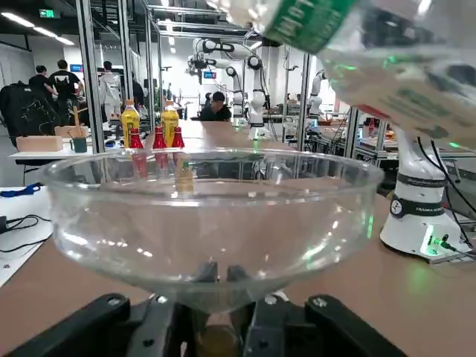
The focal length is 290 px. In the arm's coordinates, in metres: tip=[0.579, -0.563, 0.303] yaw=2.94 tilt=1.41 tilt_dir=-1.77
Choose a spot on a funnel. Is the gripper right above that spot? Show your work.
Funnel: at (146, 219)
Going straight down, the gripper lands: below the image
Offset right in the image ≈ -0.017 m
Offset up in the image ≈ -0.061 m, after correcting for the viewing angle (in raw pixels, the point is above the landing spot)
Image right, in the arm's axes = (cos(yaw), sin(yaw)) = (cos(2.94), sin(2.94)) = (-0.980, 0.200)
Image up, in the arm's axes = (-sin(yaw), cos(yaw)) = (-0.200, -0.980)
Move = offset right * image right + offset up * image up = -0.017 * (-0.980, 0.200) + (-0.061) * (-0.200, -0.980) = (0.029, 0.056) m
New position = tip + move = (0.579, -0.563) + (0.029, 0.056) = (0.608, -0.507) m
Length of the move = sqrt(0.029^2 + 0.056^2) = 0.063 m
Lined up (within 0.02 m)? 0.063 >= 0.02, so no
